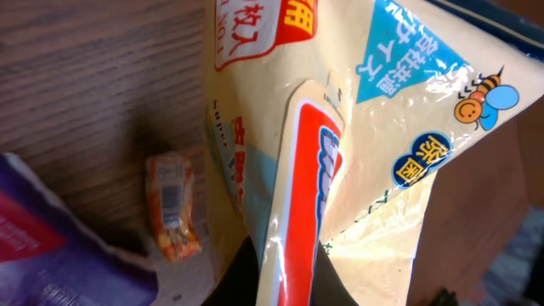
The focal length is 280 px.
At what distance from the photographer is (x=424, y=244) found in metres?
0.42

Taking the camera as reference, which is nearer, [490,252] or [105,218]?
[105,218]

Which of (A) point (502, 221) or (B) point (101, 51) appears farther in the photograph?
(A) point (502, 221)

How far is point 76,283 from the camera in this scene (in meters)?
0.15

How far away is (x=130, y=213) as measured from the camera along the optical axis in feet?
0.71

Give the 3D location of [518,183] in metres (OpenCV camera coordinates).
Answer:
(0.562, 0.067, 0.623)

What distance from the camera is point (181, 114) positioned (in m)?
0.24

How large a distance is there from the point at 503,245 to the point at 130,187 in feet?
2.36

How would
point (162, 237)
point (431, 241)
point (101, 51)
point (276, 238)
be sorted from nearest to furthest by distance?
point (276, 238), point (162, 237), point (101, 51), point (431, 241)

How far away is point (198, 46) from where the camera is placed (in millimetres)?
243

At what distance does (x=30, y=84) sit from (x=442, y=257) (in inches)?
22.13

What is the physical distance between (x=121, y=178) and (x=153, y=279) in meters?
0.08

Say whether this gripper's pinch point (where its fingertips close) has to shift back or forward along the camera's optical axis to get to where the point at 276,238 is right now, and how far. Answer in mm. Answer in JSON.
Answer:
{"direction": "back", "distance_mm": 46}

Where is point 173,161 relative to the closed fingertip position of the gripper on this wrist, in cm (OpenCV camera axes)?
(-6.6, -2.9, 9.2)

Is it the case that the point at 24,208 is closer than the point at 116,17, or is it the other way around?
the point at 24,208

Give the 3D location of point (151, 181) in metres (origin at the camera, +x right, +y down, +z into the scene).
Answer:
(-0.081, 0.018, 0.183)

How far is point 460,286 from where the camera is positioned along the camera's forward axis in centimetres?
48.3

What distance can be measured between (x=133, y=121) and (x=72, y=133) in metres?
0.04

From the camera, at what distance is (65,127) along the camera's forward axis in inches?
7.64

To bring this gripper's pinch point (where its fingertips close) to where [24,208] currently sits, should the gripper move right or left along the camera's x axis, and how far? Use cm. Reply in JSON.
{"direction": "left", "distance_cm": 12.7}

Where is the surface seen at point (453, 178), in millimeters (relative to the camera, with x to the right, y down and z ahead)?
(310, 41, 470)

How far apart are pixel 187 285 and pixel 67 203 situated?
115 millimetres

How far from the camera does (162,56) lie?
0.23m

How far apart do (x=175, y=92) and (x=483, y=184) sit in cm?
58.3

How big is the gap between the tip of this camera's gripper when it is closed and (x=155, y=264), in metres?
0.17

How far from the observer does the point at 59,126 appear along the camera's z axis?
192 millimetres

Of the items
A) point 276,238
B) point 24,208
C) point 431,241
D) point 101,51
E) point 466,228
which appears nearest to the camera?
point 276,238
